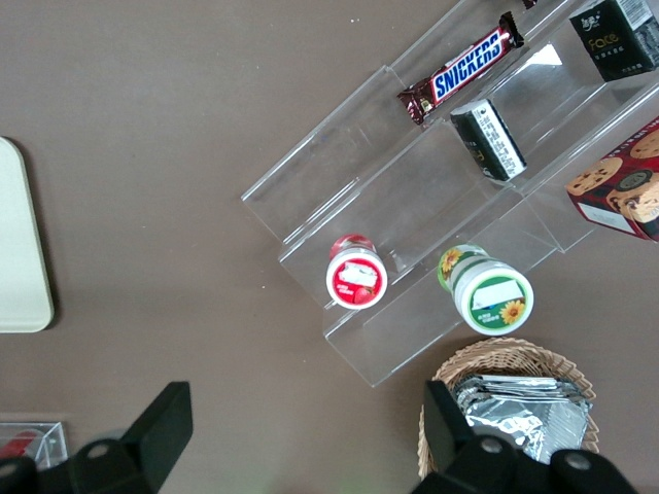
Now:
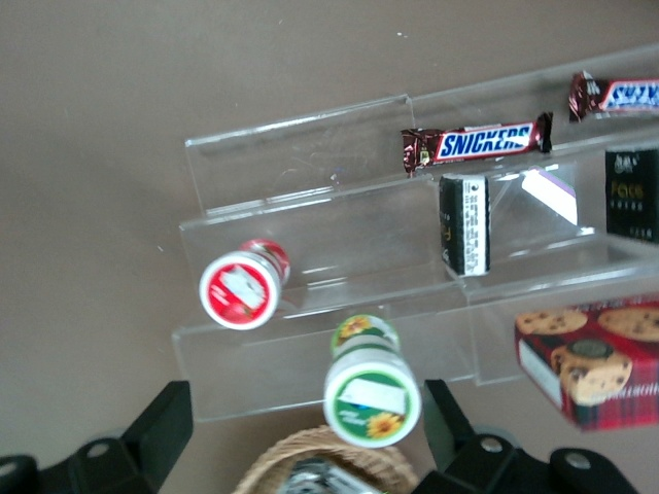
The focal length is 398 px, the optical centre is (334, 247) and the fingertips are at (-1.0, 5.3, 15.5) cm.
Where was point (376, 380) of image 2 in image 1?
[491, 283]
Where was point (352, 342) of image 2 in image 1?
[456, 270]
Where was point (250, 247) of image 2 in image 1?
[340, 247]
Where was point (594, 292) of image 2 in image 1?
[618, 134]
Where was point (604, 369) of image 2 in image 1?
[651, 188]
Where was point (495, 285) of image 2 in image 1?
[537, 173]
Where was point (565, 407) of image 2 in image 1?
[637, 229]
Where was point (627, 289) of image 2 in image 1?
[642, 118]
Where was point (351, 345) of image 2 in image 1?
[458, 272]
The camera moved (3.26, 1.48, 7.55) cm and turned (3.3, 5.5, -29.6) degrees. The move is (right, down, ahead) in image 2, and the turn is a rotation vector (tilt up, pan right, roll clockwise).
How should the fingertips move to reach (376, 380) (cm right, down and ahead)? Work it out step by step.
In image 1: (491, 283)
Lens distortion: small
With the camera's turn undone = (491, 283) rotated by (-3.3, -5.5, 29.6) degrees = (409, 366)
Parallax in x = 409 − 376 = 33 px
Pixels from centre = 409 − 334 = 75 px
Depth = (focal length × move right − pixels from centre × move ahead) / parallax = (398 × 3.26 − 75 × 7.55) / 33 = (1297.48 − 566.25) / 33 = 731.23 / 33 = 22.2 cm
Right of the camera = (x − centre x) × depth / focal length = (376 − 334) × 22.2 / 398 = 2.3 cm
Down from the camera = (y − centre y) × depth / focal length = (380 − 247) × 22.2 / 398 = 7.4 cm
Offset = (right, down, depth) − fingertips = (2.3, 7.4, 22.2) − (-1.0, 5.3, 15.5) = (3.3, 2.1, 6.7) cm
If I closed now, would that point be between the fingertips? no
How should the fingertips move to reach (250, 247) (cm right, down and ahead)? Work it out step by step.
In image 1: (340, 247)
Lens distortion: small
With the camera's turn undone = (340, 247) rotated by (-3.3, -5.5, 29.6) degrees = (297, 262)
Parallax in x = 297 − 250 = 47 px
Pixels from centre = 297 − 334 = -37 px
Depth = (focal length × move right − pixels from centre × move ahead) / parallax = (398 × 3.26 − (-37) × 7.55) / 47 = (1297.48 − (-279.35)) / 47 = 1576.83 / 47 = 33.5 cm
Right of the camera = (x − centre x) × depth / focal length = (250 − 334) × 33.5 / 398 = -7.1 cm
Down from the camera = (y − centre y) × depth / focal length = (247 − 247) × 33.5 / 398 = 0.0 cm
Offset = (right, down, depth) − fingertips = (-7.1, 0.0, 33.5) − (-1.0, 5.3, 15.5) = (-6.1, -5.3, 18.0) cm
If I closed now, would that point be between the fingertips? no
